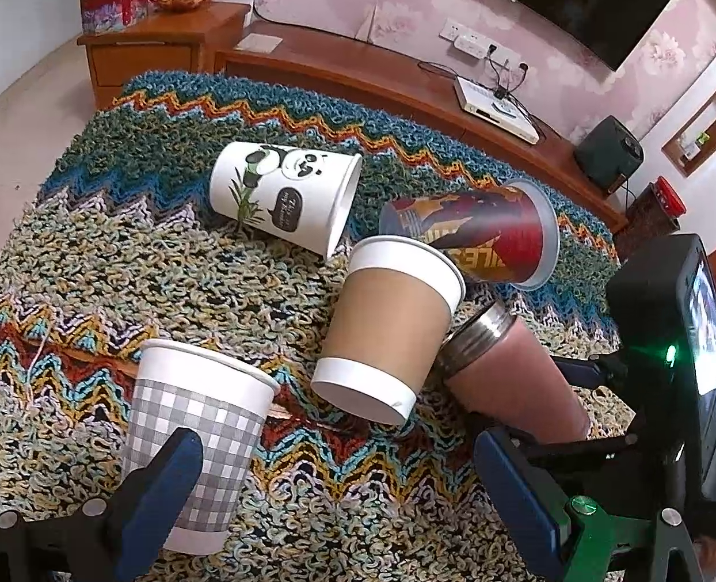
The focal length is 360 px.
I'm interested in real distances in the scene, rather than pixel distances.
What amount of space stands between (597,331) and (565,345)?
0.234 feet

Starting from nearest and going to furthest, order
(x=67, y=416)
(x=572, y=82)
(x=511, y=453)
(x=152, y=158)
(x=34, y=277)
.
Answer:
(x=511, y=453), (x=67, y=416), (x=34, y=277), (x=152, y=158), (x=572, y=82)

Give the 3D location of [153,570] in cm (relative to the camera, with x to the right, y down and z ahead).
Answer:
(-10.7, 14.5, 12.0)

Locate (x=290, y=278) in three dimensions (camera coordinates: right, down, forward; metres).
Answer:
(-0.044, -0.009, 0.229)

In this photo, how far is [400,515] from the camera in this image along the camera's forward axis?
177 mm

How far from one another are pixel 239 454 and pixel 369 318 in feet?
0.28

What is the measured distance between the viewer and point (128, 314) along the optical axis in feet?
0.60

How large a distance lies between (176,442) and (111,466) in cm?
10.5

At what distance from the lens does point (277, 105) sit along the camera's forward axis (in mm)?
320

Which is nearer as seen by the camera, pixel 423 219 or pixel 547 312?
pixel 423 219

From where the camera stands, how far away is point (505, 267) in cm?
23.1

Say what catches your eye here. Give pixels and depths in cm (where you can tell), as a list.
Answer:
- brown sleeved cup (385, 335): 16.3 cm
- panda cup (288, 197): 19.7 cm
- tiled floor (0, 139)
- wooden TV bench (362, 70): 102.6 cm
- side cabinet (161, 47)
- knitted zigzag cloth (161, 295): 19.6 cm

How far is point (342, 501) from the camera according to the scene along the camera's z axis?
17.2cm

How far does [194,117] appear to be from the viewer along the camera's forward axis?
0.28 metres

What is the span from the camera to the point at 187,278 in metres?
0.20

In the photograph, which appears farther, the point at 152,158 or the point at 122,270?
the point at 152,158

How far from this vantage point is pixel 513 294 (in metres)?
0.29
